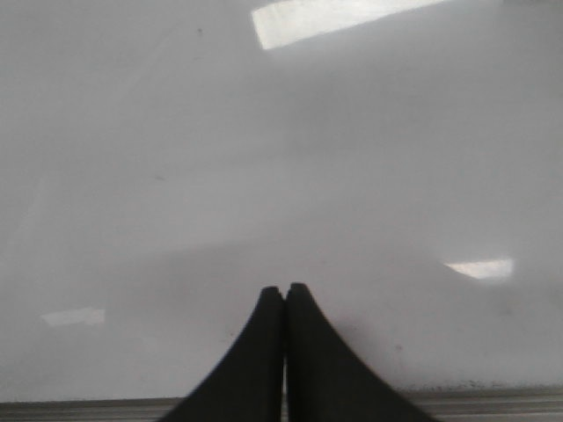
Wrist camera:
Which is nearer in depth, the point at (522, 267) or the point at (209, 271)? Answer: The point at (522, 267)
What's the camera depth reading for the point at (21, 401)? Roughly is fine. Answer: 222 mm
What's the range from the camera to the point at (452, 292)? Roughly is fine. Answer: 178 mm
Depth estimate for the point at (538, 399), please. Roughly is fine. Answer: 163 mm
Determine whether the point at (376, 116) is located at a distance greater than 91 mm from the camera. (Y/N) Answer: Y
